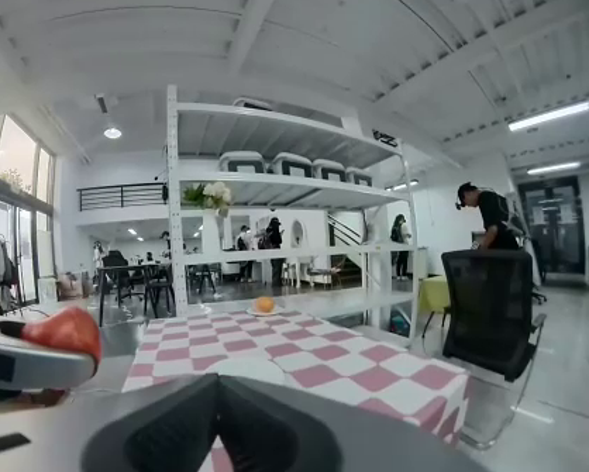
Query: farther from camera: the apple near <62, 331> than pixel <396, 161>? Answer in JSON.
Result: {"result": false}
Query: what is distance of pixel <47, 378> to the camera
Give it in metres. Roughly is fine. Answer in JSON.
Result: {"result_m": 0.06}
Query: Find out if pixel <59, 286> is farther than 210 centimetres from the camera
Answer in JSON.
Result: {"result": true}
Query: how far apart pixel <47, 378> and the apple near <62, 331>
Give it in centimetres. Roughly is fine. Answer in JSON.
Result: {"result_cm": 4}
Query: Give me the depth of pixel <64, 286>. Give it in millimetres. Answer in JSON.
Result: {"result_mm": 3082}
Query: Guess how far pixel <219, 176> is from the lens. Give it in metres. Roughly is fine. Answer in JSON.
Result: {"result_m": 1.03}
